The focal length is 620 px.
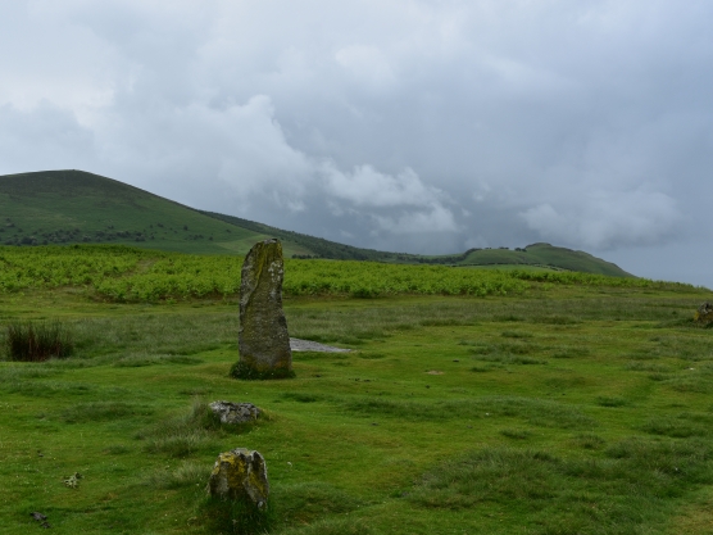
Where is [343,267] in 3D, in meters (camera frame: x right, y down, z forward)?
(-1.51, 0.01, 70.15)

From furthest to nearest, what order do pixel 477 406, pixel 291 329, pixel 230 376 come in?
pixel 291 329 > pixel 230 376 > pixel 477 406

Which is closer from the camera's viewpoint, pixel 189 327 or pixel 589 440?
pixel 589 440

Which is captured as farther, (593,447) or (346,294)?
(346,294)

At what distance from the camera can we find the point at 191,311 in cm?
4364

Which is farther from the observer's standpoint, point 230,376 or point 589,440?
point 230,376

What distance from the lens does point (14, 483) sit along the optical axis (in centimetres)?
995

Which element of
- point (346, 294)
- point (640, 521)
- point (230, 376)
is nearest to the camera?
point (640, 521)

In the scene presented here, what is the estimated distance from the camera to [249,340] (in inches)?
770

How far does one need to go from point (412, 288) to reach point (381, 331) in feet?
81.9

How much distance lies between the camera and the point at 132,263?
6774 centimetres

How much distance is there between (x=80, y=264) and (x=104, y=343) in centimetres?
3835

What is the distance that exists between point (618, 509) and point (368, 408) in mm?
7266

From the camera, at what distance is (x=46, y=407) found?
14788 millimetres

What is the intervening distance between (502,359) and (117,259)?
5539 centimetres

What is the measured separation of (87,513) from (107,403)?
6.15 m

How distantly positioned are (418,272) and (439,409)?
5281 cm

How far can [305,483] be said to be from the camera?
10003mm

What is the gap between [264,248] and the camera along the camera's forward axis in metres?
20.3

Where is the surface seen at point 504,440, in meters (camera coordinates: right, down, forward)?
(3.10, 3.63, 13.00)

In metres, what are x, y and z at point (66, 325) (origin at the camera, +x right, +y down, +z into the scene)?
(-14.68, 2.92, 31.68)

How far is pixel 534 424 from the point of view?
14.6 m

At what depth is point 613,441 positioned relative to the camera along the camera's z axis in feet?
41.9
